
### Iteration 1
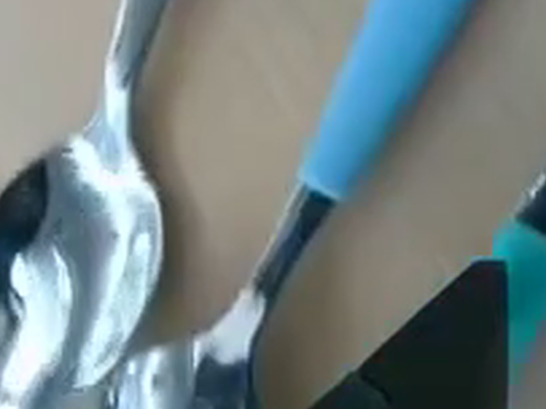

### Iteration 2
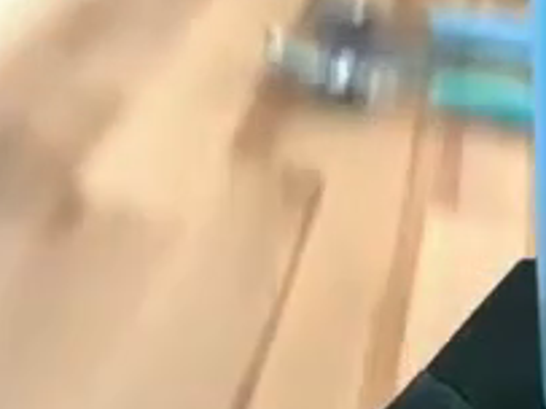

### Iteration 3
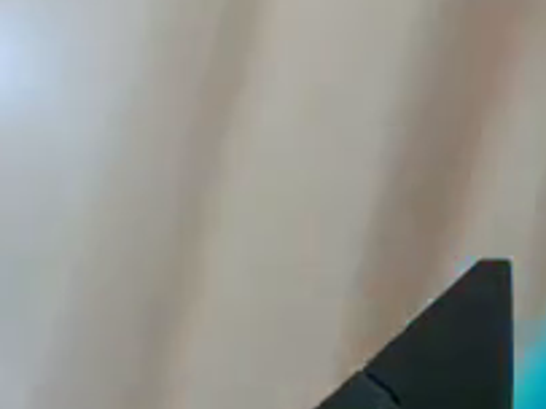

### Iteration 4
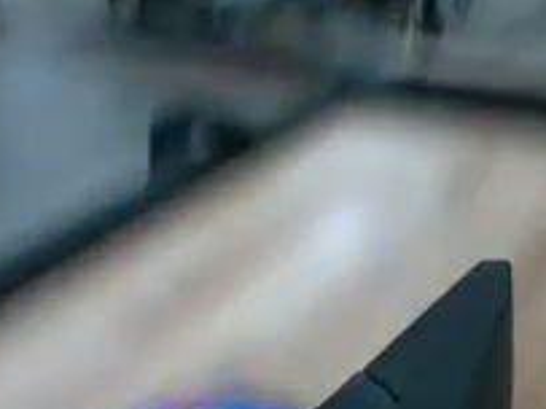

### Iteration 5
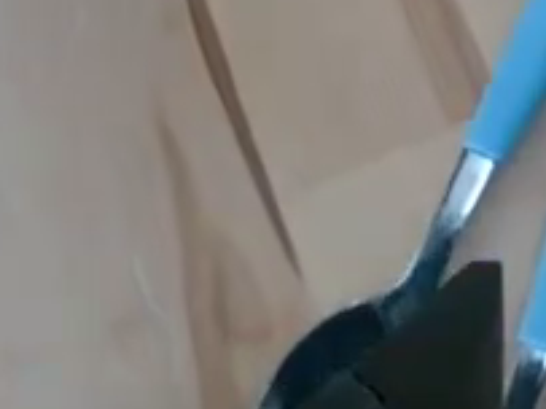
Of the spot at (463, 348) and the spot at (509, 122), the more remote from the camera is the spot at (509, 122).
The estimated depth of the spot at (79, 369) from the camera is 157 millimeters.
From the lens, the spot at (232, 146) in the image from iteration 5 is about 160 millimeters away.
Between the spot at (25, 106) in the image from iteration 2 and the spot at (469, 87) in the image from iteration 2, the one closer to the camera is the spot at (25, 106) in the image from iteration 2.
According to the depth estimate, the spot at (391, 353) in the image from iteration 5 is 79 millimeters from the camera.
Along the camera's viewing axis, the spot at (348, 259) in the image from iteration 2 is 336 millimeters out.
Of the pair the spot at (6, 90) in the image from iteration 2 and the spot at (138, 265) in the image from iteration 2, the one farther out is the spot at (6, 90) in the image from iteration 2.
